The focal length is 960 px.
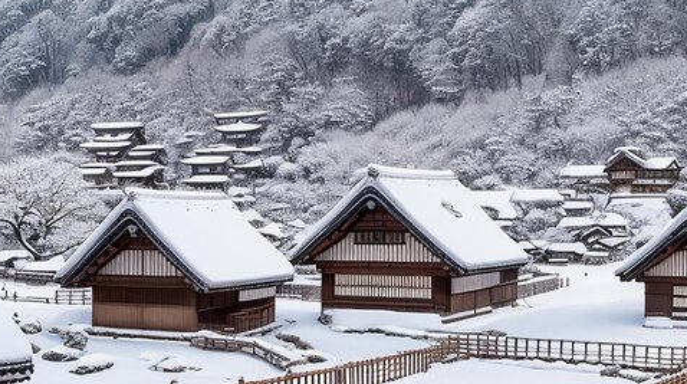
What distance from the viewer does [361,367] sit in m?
24.9

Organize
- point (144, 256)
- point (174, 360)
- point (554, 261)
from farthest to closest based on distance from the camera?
point (554, 261)
point (144, 256)
point (174, 360)

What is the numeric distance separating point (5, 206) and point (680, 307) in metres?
54.7

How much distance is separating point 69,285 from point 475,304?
54.5ft

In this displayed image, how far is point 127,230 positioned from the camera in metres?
34.6

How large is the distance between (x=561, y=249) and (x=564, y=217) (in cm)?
960

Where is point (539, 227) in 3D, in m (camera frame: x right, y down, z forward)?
(16.20, 2.97, 79.17)

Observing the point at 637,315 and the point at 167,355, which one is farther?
the point at 637,315

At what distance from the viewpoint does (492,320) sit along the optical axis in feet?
131

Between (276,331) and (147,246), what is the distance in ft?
19.9

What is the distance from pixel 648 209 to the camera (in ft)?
251

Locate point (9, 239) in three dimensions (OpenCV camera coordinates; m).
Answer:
(-27.30, 3.88, 79.06)

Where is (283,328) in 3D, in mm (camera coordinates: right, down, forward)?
(-2332, 5340, 37637)

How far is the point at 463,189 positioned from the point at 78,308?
1822 cm

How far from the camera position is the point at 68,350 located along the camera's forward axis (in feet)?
101

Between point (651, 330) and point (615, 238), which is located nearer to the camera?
point (651, 330)

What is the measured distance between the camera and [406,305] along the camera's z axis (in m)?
39.0

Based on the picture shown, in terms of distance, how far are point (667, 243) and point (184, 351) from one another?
18589 mm

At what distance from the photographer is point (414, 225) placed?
37.3 meters

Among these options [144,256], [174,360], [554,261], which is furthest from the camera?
[554,261]

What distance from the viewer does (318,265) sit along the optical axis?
39724 mm

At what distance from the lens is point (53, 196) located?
71.3 m
